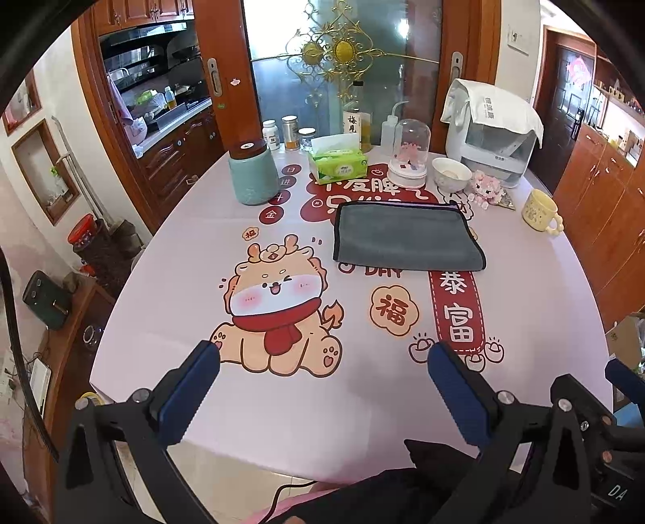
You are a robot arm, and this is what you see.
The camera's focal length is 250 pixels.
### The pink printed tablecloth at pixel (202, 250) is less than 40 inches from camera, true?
yes

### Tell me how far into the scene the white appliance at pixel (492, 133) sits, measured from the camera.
19.3 inches

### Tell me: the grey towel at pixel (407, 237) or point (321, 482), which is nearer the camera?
point (321, 482)

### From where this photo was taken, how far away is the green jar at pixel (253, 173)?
19.7 inches

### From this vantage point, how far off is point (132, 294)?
16.9 inches

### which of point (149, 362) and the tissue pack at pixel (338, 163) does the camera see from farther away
the tissue pack at pixel (338, 163)

